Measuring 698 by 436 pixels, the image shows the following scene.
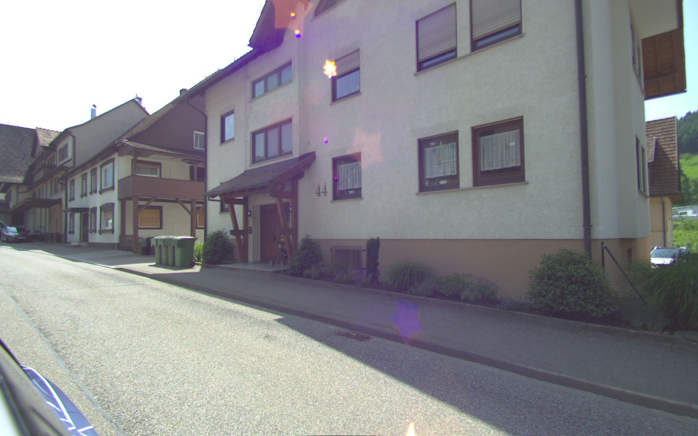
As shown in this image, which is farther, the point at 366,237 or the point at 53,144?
the point at 53,144

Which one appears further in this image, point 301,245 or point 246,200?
point 246,200

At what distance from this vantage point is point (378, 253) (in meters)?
8.57

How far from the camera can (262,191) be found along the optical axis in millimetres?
10564

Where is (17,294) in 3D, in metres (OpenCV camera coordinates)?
(-7.49, 1.72, 8.33)

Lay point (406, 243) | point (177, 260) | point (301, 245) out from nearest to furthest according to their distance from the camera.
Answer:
point (406, 243), point (301, 245), point (177, 260)

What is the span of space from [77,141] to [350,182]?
1278 inches

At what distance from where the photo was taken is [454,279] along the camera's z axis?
780cm

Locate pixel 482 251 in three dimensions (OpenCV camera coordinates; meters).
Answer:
(2.87, 0.69, 7.48)

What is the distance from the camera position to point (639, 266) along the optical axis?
5.49 metres

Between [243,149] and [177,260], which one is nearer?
[177,260]

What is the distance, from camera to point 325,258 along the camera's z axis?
416 inches

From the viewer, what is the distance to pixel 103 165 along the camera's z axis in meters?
23.4

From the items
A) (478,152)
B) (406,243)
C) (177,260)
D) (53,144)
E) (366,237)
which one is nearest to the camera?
(478,152)

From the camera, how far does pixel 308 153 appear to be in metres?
11.3

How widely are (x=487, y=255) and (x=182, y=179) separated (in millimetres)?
21613

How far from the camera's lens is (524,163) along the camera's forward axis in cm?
700

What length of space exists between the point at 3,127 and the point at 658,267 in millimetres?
68272

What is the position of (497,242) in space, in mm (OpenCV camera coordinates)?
(3100, 496, 7297)

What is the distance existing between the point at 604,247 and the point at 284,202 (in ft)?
27.0

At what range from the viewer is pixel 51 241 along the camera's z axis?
113 ft

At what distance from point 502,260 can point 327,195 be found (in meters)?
5.23

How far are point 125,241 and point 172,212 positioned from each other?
363 cm
